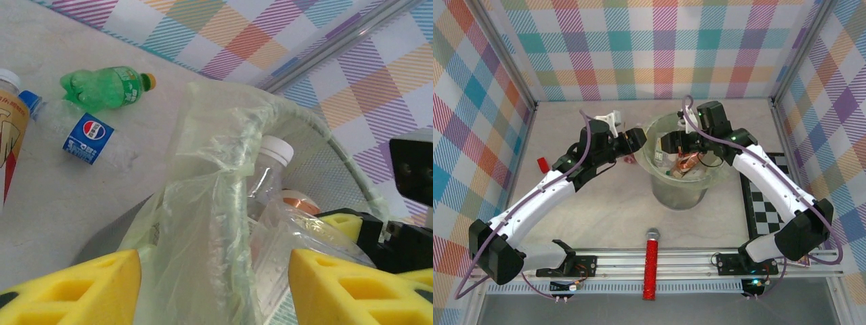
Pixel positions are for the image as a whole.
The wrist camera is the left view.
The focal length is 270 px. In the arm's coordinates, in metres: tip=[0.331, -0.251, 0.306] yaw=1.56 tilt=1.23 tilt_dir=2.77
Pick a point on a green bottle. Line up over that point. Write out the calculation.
Green bottle: pixel (108, 87)
Spot straight below the gripper: (8, 322)
Gap right in the image ≈ 0.000 m
Gap up in the image ≈ 0.289 m
Image right, in the arm's axes = (cos(yaw), sin(yaw)) = (cos(1.56), sin(1.56)) = (0.011, 1.000)
Image up, in the arm's axes = (-sin(yaw), cos(yaw)) = (-1.000, 0.011)
Move = gap right × image right + gap up × image up = 0.000 × (0.011, 1.000) + 0.289 × (-1.000, 0.011) = (-0.289, 0.003) m
Target = tip + move = (0.331, -0.251) + (-0.289, 0.003) = (0.042, -0.248) m
Distance to move = √((-0.289)² + 0.003²) = 0.289 m
Lined up before the move (within 0.02 m)? 0.289 ≥ 0.02, so no
